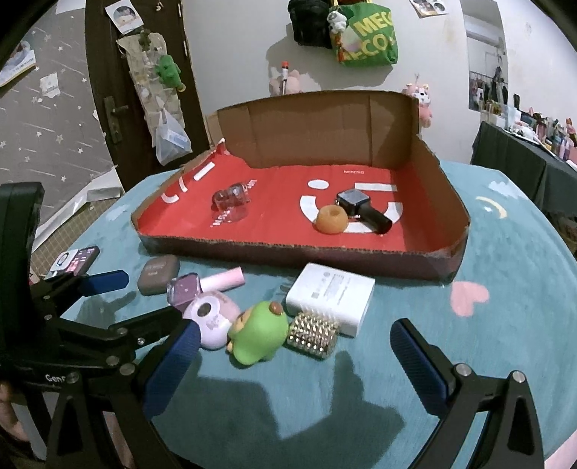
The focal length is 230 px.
<question>Between the white charger at (331, 295) and the grey eye shadow case at (158, 274), what's the distance? [cm]</question>
<answer>18.0 centimeters</answer>
<question>How far is the studded block at (312, 334) from me, looking through this camera? [cm]</question>
<answer>14.0 centimeters</answer>
<question>Need depth of the purple nail polish bottle at (186, 289) from the camera. [cm]</question>
<answer>19.5 centimeters</answer>
